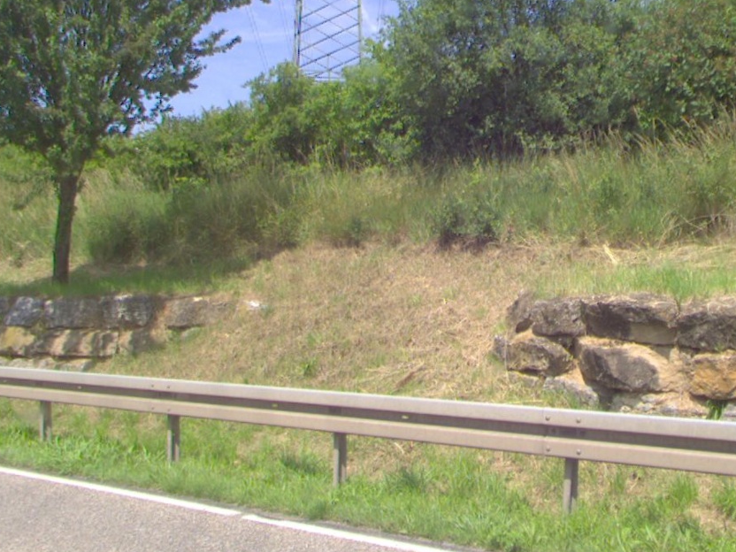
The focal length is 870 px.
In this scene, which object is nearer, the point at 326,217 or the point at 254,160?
the point at 326,217

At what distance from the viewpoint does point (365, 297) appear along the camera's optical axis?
38.6ft

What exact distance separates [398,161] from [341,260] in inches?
122

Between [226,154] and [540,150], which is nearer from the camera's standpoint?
[540,150]

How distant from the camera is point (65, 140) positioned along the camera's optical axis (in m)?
13.9

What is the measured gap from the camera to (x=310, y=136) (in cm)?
1808

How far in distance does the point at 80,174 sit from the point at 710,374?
864 centimetres

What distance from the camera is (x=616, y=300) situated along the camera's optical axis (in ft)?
24.9

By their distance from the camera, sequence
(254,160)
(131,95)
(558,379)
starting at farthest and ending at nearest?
(254,160) > (131,95) > (558,379)

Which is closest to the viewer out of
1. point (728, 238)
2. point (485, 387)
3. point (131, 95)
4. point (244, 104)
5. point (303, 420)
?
point (303, 420)

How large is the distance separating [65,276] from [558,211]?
8.18 m

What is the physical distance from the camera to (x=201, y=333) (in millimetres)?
12446

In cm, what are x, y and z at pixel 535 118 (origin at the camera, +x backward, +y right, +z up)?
(-1354, 267, 240)

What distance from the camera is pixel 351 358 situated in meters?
10.4

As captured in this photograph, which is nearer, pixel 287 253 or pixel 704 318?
pixel 704 318

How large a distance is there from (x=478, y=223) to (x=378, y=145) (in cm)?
570

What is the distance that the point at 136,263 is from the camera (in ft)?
53.6

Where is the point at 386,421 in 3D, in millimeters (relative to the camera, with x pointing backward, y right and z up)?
(-6402, 148, -1029)

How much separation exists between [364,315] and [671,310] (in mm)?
4761

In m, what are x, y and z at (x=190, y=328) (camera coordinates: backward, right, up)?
(-12.62, -2.46, -0.71)

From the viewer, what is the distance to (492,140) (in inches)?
533

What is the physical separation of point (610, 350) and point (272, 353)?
5.00m

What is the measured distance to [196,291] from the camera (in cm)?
1301
